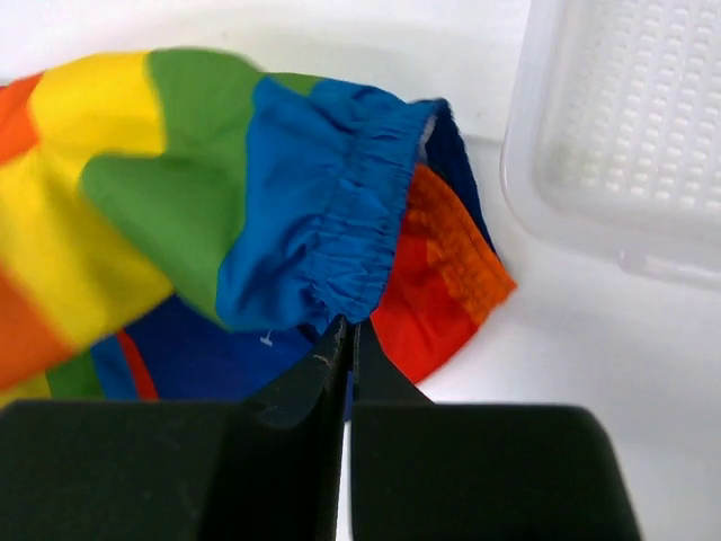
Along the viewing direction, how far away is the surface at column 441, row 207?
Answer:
0.273m
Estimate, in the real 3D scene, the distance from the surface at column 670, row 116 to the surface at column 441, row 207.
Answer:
0.156m
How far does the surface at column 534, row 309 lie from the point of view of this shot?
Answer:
0.310m
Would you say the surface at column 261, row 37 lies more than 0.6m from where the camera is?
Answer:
no
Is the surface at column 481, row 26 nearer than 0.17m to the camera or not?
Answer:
no
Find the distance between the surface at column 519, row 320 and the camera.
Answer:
0.312m
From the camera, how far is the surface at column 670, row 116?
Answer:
0.281m
